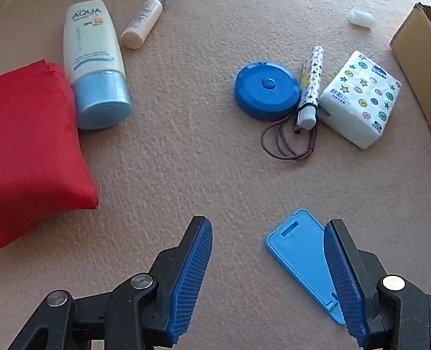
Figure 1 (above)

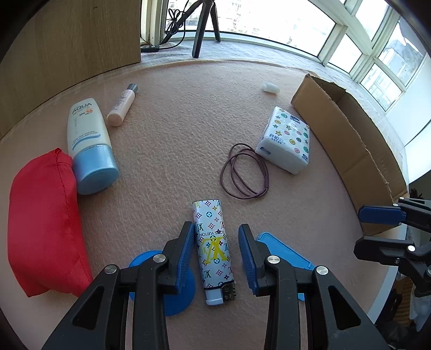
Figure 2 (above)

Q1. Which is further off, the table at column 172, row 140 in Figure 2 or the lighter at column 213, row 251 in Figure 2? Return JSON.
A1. {"value": "table"}

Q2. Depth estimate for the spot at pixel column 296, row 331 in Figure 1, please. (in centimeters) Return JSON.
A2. {"value_cm": 16.3}

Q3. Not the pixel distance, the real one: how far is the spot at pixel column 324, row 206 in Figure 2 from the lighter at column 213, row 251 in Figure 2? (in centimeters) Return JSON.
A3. {"value_cm": 14.2}

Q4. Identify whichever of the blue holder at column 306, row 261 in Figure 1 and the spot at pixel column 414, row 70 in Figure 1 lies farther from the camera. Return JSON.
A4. {"value": "spot at pixel column 414, row 70 in Figure 1"}

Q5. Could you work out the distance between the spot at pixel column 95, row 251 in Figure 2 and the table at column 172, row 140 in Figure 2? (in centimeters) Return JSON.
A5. {"value_cm": 13.0}

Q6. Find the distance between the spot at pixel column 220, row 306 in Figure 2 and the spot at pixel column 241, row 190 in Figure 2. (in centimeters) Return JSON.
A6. {"value_cm": 10.3}

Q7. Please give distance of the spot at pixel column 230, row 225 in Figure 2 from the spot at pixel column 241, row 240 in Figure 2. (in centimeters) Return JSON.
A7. {"value_cm": 2.5}

